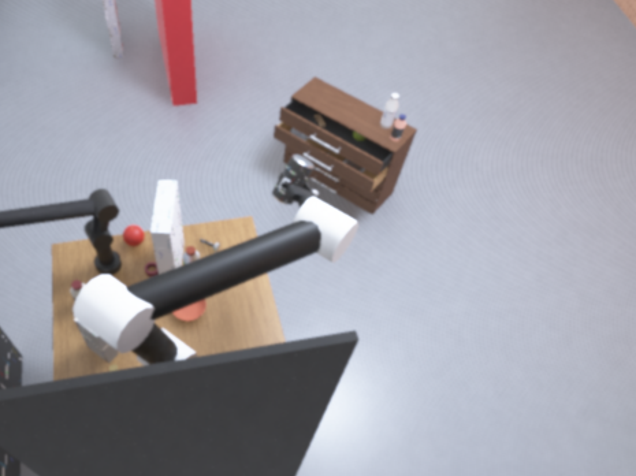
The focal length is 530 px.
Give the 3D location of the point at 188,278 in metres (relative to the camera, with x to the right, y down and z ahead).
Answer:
(-0.259, 0.079, 1.037)

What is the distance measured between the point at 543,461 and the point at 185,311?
64.97 inches

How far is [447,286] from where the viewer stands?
2753mm

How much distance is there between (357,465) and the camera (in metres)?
2.130

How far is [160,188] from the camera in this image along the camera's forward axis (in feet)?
4.929

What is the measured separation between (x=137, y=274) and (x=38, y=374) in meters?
0.942

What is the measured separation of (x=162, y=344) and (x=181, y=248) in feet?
1.852

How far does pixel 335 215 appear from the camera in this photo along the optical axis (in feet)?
4.015

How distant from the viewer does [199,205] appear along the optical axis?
2860mm

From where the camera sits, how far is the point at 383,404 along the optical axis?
2.314 metres

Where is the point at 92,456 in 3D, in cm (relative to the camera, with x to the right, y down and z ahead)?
(-51.8, 50.2, 112.3)

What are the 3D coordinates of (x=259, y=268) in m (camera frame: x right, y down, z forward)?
(-0.125, 0.065, 1.126)

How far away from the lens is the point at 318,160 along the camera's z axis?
2767mm

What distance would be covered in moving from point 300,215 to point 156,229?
43.9 centimetres

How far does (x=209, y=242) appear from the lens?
5.737 feet

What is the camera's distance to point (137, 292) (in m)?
0.986
